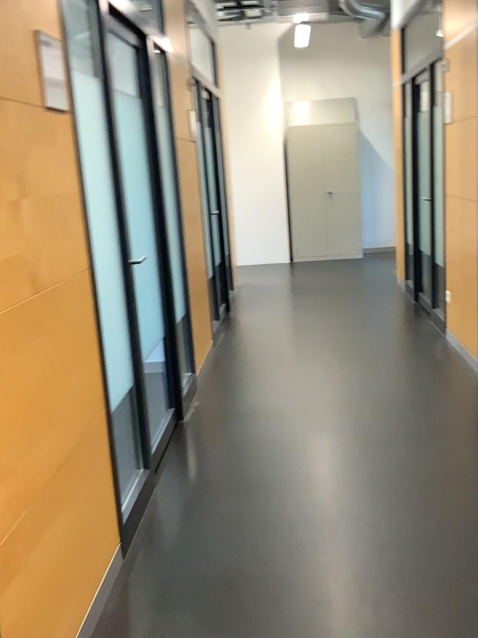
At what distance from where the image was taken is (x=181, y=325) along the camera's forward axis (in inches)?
176

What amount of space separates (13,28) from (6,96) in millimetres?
213

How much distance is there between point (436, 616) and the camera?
2.30 metres

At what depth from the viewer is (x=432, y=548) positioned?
269cm

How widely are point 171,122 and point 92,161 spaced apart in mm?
1807

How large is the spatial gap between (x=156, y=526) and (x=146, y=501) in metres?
0.23

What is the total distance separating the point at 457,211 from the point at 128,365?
2684mm

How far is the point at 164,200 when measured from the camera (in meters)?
4.22

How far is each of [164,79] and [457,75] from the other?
6.02 feet

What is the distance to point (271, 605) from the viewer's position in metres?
2.43

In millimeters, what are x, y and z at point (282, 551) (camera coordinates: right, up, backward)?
(157, -845, -2769)

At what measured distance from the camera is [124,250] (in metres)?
3.42

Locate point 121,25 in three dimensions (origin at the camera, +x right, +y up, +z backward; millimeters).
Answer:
(-527, 1313, -3456)

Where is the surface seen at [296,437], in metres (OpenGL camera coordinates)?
(0.30, -0.61, -3.94)

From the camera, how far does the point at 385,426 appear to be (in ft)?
13.1

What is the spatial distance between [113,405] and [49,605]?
88 cm

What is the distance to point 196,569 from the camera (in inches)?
106

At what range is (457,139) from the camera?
4.79m
